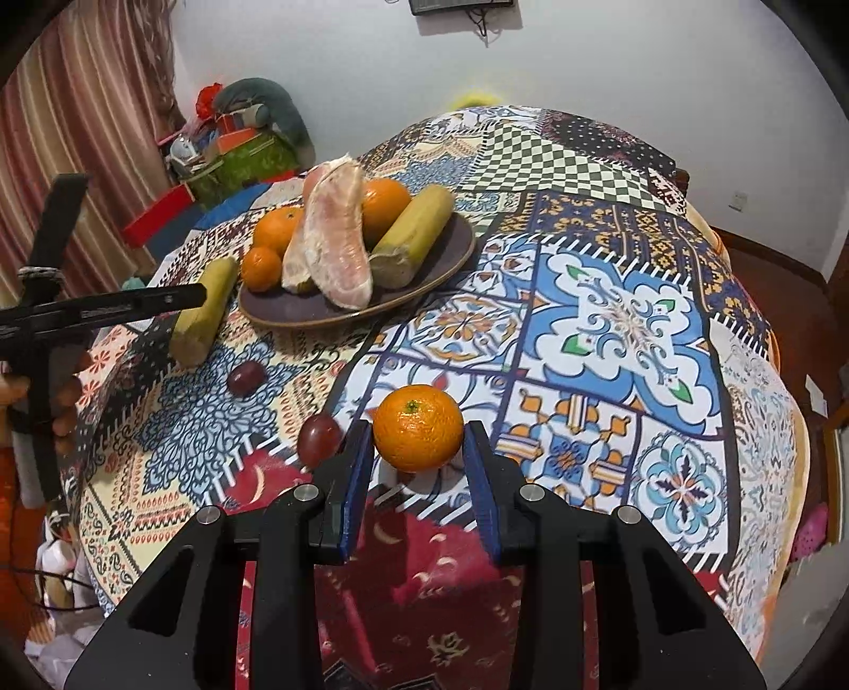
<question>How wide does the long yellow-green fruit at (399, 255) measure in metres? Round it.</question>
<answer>Around 0.03 metres</answer>
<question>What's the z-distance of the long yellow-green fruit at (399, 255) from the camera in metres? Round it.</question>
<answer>Around 0.19 metres</answer>
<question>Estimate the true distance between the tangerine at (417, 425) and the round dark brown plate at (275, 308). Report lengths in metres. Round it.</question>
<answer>Around 0.17 metres</answer>
